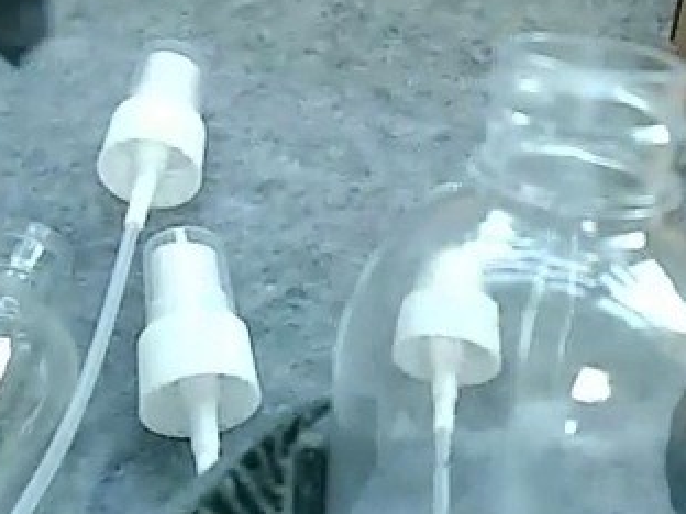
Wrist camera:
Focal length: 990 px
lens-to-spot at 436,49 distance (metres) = 0.27
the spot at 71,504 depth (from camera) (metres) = 0.20
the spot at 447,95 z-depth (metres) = 0.26
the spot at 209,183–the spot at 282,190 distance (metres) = 0.02
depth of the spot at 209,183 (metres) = 0.25
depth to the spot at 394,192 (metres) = 0.24
